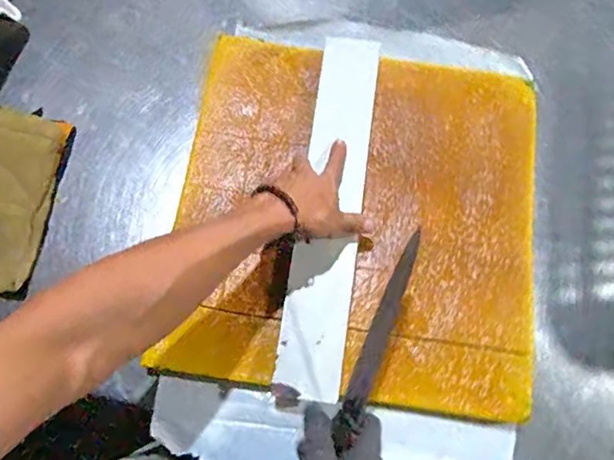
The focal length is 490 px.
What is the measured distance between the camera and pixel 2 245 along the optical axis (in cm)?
61.4

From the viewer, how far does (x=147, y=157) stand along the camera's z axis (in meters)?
0.647

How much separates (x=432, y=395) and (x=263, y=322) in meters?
0.201

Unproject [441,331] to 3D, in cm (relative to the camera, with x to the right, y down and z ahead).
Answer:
(15.1, 11.4, 55.0)

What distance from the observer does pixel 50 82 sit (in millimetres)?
674

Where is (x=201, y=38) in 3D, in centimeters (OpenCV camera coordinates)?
(-14.9, -27.3, 70.3)

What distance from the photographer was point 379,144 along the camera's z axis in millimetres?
615

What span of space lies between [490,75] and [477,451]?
467mm

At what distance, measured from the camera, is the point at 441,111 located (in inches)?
24.48

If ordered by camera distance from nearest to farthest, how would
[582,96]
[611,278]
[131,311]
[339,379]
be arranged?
[131,311], [339,379], [611,278], [582,96]

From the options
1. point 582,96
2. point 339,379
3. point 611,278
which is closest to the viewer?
point 339,379

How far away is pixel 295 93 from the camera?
64.1cm

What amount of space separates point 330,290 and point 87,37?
49.7 cm

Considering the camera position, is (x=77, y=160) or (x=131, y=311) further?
(x=77, y=160)

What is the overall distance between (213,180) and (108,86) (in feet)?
0.726

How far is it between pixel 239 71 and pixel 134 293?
38.3 centimetres

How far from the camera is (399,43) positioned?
0.656 m

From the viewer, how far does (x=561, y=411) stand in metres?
0.569

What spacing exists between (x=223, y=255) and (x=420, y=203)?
0.931 feet

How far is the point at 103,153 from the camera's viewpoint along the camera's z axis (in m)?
0.645

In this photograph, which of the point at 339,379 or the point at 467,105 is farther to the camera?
the point at 467,105

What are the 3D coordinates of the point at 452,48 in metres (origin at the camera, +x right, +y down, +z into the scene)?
(0.198, -0.248, 0.668)

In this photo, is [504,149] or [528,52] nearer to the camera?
[504,149]
